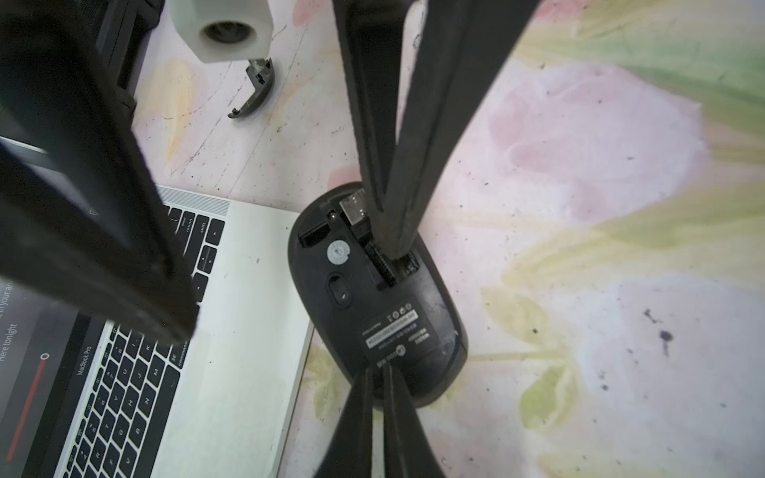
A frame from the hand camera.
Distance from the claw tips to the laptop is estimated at 0.236 meters.
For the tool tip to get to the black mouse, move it 0.000 meters right, 0.014 meters up and 0.023 meters forward.
